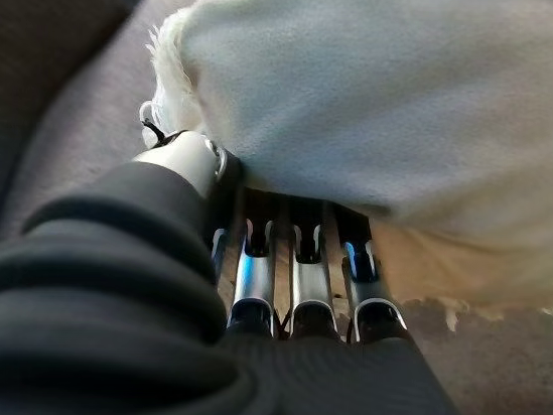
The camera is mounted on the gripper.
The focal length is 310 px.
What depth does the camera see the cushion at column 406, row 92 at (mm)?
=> 79 mm.
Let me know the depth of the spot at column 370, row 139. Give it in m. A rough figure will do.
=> 0.08 m.
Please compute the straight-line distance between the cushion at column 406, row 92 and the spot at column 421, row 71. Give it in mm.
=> 5 mm.
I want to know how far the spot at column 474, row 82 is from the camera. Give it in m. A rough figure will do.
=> 0.08 m.
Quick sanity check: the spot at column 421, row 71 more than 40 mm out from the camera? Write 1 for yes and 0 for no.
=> 1
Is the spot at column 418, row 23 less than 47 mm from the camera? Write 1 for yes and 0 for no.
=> 0
